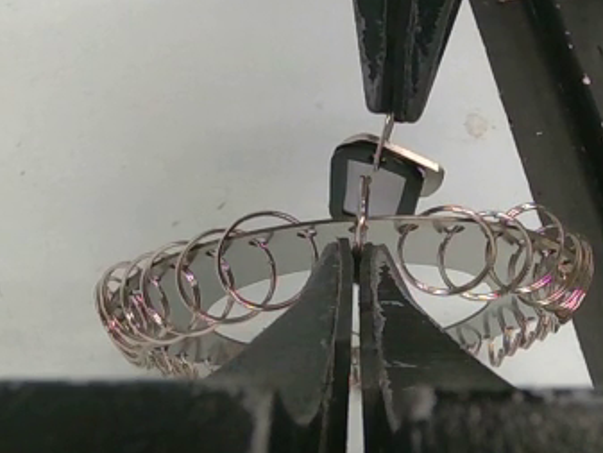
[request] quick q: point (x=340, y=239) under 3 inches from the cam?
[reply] No.
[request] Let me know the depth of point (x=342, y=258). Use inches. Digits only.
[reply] 5.4
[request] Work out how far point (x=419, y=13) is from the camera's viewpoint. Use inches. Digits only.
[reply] 4.6
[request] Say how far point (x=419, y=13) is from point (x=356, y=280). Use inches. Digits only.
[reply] 1.9
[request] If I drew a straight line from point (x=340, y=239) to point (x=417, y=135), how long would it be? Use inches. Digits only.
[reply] 6.8
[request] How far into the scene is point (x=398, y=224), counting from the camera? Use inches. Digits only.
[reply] 6.3
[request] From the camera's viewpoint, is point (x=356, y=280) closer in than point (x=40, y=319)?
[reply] Yes.
